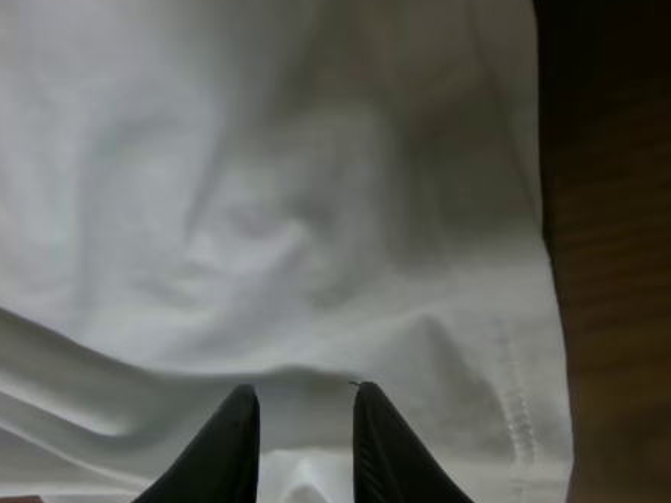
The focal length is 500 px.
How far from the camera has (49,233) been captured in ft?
0.449

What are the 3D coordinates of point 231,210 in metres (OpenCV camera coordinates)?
(-0.027, -0.011, 0.129)

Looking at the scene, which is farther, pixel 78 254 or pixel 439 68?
pixel 78 254

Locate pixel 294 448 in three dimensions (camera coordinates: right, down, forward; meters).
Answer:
(-0.014, 0.065, 0.163)

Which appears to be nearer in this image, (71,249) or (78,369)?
(71,249)

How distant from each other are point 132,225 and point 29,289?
43mm

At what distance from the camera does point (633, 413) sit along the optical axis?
0.498 feet

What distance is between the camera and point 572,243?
0.424 ft

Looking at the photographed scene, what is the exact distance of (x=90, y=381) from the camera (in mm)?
160

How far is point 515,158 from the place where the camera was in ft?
0.394

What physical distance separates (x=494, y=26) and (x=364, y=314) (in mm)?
77

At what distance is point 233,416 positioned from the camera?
77 mm

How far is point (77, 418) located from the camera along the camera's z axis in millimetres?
165

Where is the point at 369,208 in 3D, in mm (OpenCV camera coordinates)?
(8, -11, 126)

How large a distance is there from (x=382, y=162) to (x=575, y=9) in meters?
0.051

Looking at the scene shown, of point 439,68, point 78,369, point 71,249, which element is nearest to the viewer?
point 439,68

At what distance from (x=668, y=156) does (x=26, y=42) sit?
0.506 feet

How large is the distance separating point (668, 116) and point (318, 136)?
7.9 cm

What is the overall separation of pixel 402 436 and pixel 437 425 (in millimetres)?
89

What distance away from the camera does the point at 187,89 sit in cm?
11.6

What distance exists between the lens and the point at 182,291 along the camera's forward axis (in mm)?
142

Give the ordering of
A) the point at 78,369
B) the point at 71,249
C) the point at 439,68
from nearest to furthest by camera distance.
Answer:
the point at 439,68 < the point at 71,249 < the point at 78,369

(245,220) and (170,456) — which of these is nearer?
(245,220)
